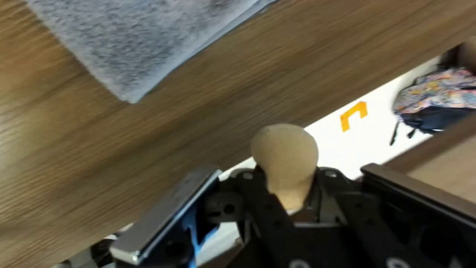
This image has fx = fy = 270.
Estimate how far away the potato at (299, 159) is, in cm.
14.9
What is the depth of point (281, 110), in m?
0.258
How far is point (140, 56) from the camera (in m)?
0.180
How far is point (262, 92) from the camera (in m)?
0.242
